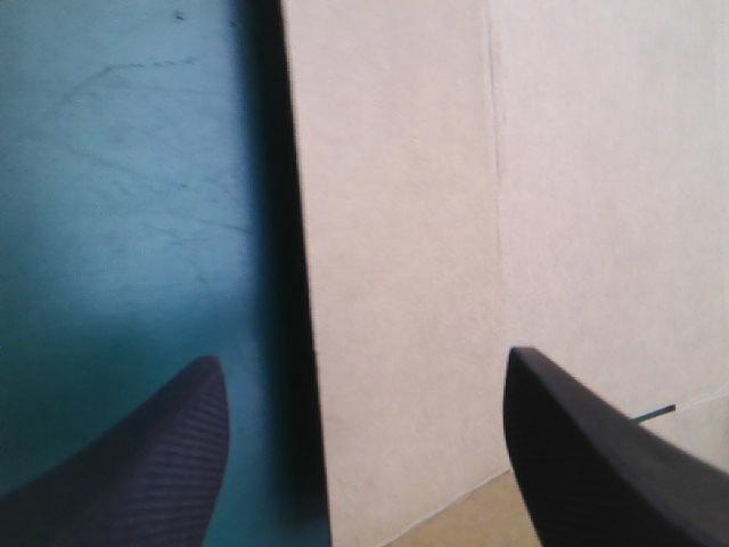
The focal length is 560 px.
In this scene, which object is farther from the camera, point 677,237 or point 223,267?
point 677,237

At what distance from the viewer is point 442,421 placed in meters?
0.220

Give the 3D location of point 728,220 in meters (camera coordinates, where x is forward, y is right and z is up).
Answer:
(0.331, 0.214, 0.014)

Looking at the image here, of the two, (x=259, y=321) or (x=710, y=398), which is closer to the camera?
(x=259, y=321)

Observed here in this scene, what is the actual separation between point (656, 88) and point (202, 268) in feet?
0.840

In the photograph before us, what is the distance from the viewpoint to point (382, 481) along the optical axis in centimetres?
19.8

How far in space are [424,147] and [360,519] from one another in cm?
13.6

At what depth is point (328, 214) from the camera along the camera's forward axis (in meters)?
0.195

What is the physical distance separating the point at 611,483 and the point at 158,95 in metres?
0.154

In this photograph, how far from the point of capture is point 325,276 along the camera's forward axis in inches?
7.63

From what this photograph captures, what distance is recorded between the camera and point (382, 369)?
0.206 metres

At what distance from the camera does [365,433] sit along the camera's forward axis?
0.197 metres

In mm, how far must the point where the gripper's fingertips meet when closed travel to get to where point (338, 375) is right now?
77

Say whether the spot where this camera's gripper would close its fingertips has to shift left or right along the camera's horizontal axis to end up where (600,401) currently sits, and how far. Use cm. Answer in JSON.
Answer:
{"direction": "right", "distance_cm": 3.8}

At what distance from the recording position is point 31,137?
0.501ft

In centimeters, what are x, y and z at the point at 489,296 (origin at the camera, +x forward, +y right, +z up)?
(23.6, 5.4, -2.2)

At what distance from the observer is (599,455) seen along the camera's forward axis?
77mm

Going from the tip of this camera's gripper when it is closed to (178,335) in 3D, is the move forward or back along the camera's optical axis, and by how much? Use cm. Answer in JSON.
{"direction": "forward", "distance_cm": 5.0}

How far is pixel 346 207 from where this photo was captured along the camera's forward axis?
20.0cm

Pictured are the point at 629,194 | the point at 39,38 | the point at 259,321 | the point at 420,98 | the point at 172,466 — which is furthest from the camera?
the point at 629,194

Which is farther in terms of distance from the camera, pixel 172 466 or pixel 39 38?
pixel 39 38

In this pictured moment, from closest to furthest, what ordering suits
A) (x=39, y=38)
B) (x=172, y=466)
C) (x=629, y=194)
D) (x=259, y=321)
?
(x=172, y=466) → (x=39, y=38) → (x=259, y=321) → (x=629, y=194)

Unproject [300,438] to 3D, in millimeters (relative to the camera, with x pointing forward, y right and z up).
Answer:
(190, -20, -65)

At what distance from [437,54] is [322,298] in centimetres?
10.8

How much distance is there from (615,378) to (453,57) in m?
0.173

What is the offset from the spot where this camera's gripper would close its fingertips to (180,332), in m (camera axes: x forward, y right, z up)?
(0.050, -0.056, 0.005)

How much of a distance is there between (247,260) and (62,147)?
0.061 metres
